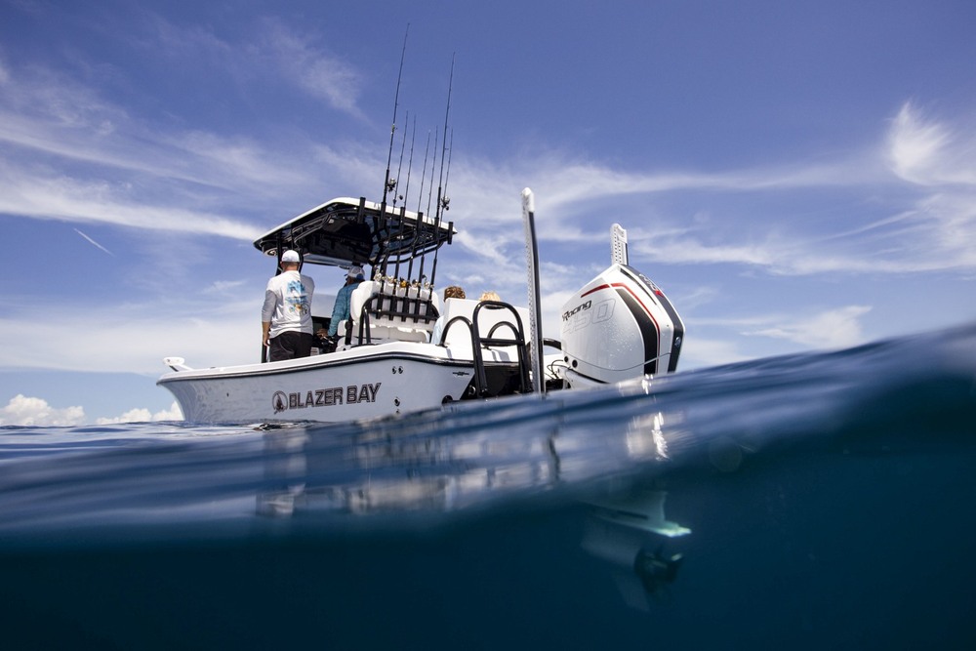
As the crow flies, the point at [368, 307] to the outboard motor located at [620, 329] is 8.6 ft.
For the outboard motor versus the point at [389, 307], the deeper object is the point at [389, 307].
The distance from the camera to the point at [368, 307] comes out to 20.3 ft.
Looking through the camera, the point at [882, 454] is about 6.5 ft away.
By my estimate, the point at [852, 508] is 6.3 ft from the camera.
